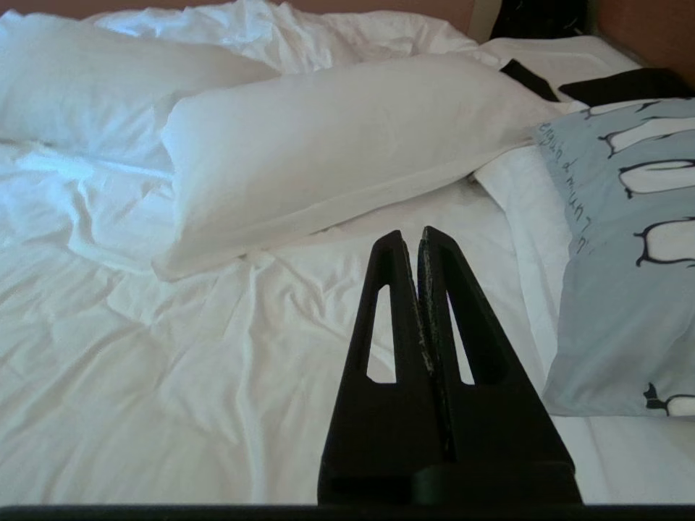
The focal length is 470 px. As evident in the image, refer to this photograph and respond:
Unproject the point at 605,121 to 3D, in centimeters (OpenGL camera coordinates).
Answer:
(34.3, 18.5, -59.4)

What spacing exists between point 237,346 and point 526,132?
630 mm

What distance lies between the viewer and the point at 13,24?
113.7 cm

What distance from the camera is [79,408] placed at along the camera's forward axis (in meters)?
0.518

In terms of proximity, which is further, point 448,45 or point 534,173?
point 448,45

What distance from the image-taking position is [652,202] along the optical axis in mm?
426

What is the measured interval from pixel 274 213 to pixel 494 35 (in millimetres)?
1557

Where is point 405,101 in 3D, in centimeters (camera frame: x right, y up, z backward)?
(10.0, 27.4, -80.0)

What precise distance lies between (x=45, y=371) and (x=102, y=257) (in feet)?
0.766

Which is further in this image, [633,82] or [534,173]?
[633,82]

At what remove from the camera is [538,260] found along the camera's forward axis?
62.7 centimetres

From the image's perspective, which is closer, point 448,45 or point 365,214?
point 365,214

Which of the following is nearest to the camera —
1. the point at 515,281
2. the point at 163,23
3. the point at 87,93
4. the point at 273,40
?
the point at 515,281

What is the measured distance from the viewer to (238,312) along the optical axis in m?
0.626

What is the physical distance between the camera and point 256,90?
2.820 feet

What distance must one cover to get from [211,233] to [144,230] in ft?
0.587

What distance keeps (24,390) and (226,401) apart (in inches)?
8.94

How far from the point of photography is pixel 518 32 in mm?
1710

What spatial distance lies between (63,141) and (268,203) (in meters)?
0.604

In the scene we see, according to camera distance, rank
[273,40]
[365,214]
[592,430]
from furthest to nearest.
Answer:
[273,40]
[365,214]
[592,430]

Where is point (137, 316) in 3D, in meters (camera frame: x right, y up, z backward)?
(-0.273, -0.074, -0.632)

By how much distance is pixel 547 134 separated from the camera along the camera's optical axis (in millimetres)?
703

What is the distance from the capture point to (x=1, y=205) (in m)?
0.890
